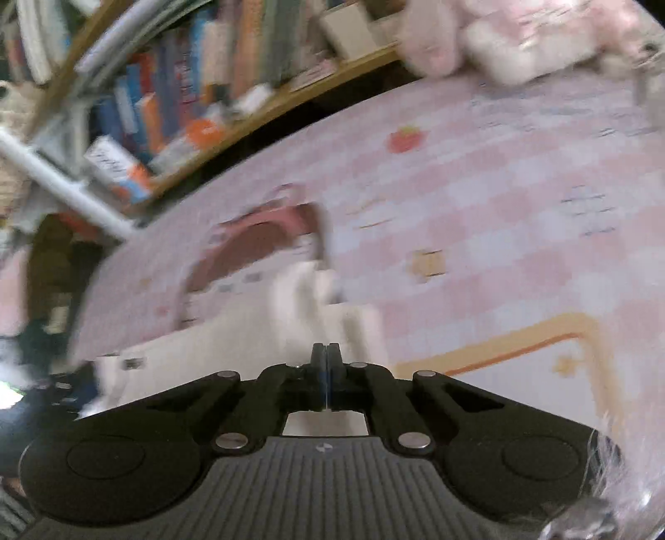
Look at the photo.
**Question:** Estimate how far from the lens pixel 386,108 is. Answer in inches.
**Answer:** 12.0 inches

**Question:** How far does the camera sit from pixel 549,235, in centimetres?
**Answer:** 15.8 centimetres

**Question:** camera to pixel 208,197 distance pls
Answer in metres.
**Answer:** 0.419 metres

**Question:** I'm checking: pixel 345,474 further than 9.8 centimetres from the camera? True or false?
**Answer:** false

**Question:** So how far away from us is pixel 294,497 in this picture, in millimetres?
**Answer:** 41 millimetres

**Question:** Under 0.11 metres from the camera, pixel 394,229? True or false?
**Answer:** false

